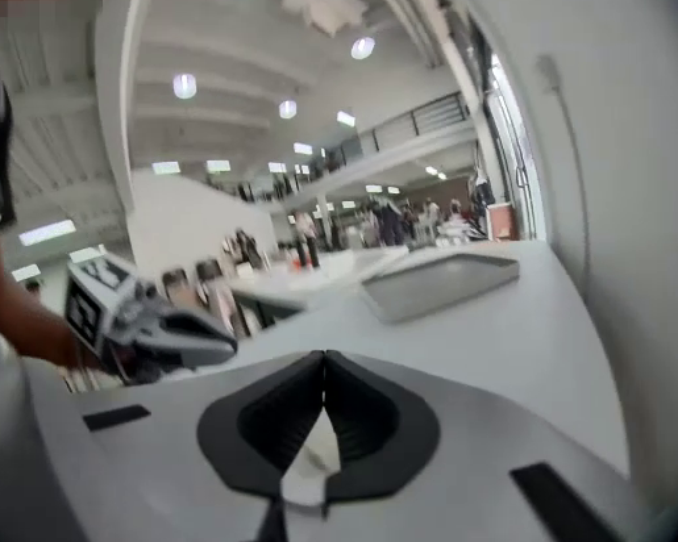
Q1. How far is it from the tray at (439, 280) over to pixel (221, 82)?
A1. 19.3 ft.

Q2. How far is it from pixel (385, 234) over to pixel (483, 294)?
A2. 12.8 ft.

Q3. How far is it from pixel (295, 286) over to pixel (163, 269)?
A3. 13.5 ft.

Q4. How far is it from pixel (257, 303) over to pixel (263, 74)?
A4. 18.5 ft.

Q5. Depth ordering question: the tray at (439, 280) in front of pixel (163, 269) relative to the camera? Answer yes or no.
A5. Yes.

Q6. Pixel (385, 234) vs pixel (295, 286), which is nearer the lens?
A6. Pixel (295, 286).

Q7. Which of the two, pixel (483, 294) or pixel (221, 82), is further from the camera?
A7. Pixel (221, 82).

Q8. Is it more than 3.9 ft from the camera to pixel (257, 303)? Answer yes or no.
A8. No.

